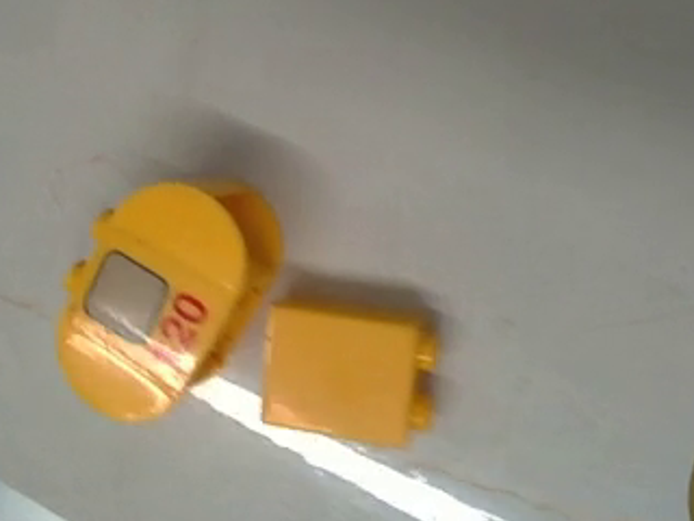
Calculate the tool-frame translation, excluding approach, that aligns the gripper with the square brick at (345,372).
right 1.1 centimeters, then down 7.2 centimeters

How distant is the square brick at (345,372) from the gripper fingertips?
about 12.1 centimeters

